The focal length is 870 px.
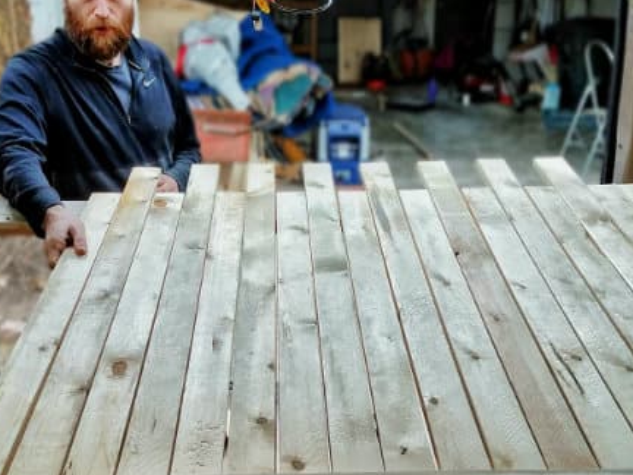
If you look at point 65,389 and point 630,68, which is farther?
point 630,68

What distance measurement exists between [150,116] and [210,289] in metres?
1.26

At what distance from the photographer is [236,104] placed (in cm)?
828

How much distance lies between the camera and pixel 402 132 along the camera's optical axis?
12.7 meters

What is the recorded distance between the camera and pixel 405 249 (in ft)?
8.95

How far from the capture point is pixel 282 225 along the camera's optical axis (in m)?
2.89

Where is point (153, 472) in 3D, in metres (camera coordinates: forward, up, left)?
(1.72, -0.46, 0.32)

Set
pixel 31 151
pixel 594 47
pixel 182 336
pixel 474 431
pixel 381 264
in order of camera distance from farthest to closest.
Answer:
pixel 594 47, pixel 31 151, pixel 381 264, pixel 182 336, pixel 474 431

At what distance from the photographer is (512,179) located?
10.7 feet

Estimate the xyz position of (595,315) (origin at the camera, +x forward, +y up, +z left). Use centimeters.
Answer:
(233, -21, -74)

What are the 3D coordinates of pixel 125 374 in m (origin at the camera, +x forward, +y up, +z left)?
(2.06, -0.32, 0.45)

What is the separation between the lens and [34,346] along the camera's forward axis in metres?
2.17

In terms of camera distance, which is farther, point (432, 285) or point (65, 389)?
point (432, 285)

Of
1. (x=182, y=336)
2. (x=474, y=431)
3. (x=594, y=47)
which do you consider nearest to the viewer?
(x=474, y=431)

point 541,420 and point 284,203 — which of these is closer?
point 541,420

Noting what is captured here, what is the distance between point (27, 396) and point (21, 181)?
1.18 meters

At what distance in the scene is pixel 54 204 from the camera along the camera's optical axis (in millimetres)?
2905

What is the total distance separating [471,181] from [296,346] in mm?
8573

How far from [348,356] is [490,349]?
355 mm

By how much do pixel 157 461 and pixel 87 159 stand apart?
1.92 meters

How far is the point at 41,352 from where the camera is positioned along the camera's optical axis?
7.04 feet

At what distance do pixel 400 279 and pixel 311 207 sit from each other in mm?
596

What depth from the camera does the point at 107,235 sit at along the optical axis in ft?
9.12
